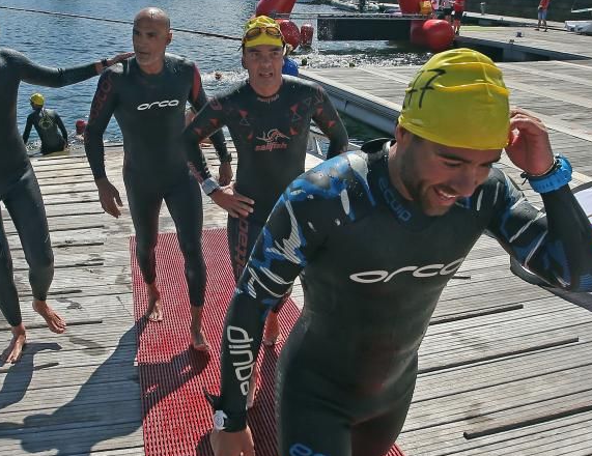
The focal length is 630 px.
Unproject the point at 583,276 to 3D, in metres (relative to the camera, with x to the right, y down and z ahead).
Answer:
(1.03, 0.18, 2.38)

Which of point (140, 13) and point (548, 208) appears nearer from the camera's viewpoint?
point (548, 208)

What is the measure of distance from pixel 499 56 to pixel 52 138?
19.6 meters

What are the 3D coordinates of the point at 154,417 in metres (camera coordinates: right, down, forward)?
(-0.91, 1.22, 3.94)

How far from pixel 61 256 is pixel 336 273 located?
495cm

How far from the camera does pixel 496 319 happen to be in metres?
5.42

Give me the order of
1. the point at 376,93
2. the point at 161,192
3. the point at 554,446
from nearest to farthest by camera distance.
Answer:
1. the point at 554,446
2. the point at 161,192
3. the point at 376,93

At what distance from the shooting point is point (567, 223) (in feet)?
7.68

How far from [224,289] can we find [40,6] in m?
71.6

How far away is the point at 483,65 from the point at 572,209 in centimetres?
67

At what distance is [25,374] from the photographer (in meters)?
4.35

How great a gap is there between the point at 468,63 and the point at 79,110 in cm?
2225

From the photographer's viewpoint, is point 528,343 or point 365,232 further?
point 528,343

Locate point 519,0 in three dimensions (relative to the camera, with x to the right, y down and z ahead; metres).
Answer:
(15.68, -16.06, 46.94)

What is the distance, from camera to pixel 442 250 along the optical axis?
2.25 metres

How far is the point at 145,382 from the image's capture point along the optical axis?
14.2 feet

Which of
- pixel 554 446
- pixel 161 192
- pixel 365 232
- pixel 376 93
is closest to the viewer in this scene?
pixel 365 232

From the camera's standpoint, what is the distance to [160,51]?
461 centimetres

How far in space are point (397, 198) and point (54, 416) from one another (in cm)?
290

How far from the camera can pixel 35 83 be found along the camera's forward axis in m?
4.81

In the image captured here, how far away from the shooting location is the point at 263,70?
13.4 ft

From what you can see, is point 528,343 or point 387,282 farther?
point 528,343

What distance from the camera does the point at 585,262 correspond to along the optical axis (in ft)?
7.75
